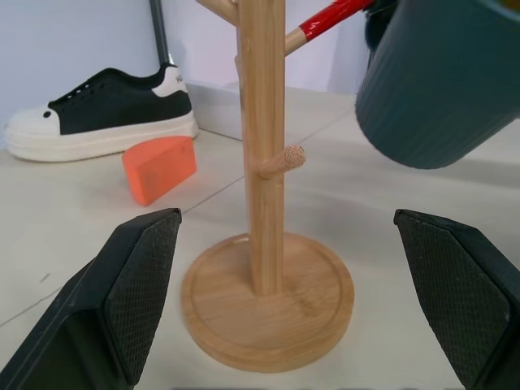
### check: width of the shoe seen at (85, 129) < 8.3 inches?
Yep.

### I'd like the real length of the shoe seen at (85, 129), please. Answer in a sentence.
In real life, the shoe seen at (85, 129) is about 10.5 inches long.

